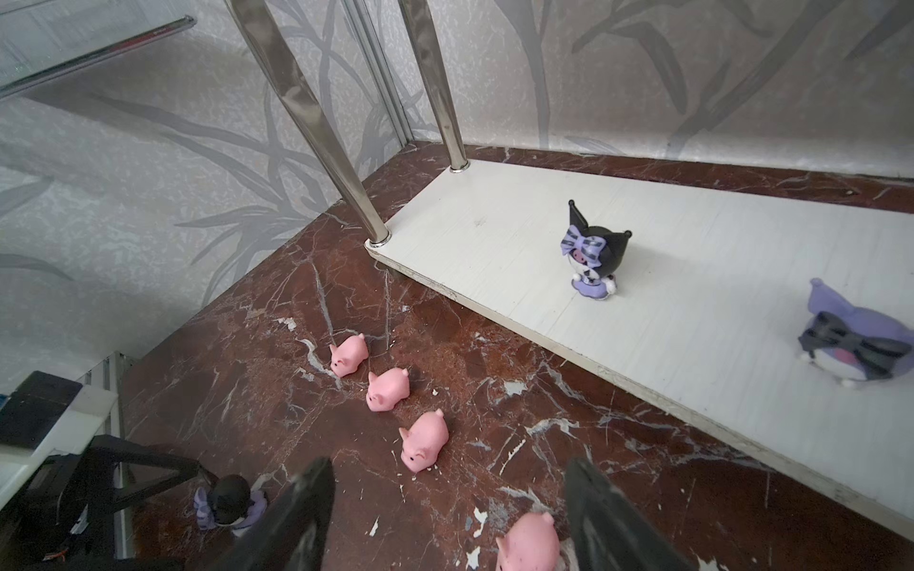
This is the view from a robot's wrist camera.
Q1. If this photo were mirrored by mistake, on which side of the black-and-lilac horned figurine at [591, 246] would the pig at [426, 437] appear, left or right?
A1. right

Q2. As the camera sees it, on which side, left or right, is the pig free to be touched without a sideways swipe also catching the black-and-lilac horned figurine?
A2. left

